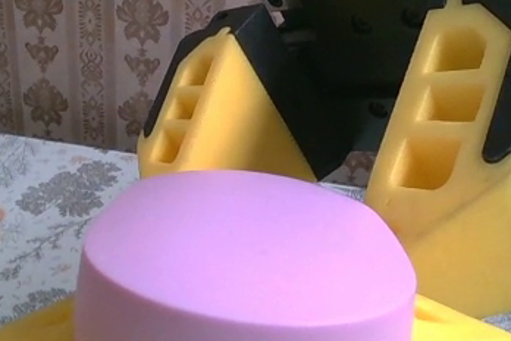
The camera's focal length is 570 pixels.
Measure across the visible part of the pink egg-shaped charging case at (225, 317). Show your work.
Actual span ~ 3.5 cm
Edges: (74, 317), (411, 317)
Apparent span = 411 - 74 = 337 px
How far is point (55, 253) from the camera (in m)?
0.522
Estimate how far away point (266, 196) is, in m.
0.077
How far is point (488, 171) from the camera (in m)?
0.090
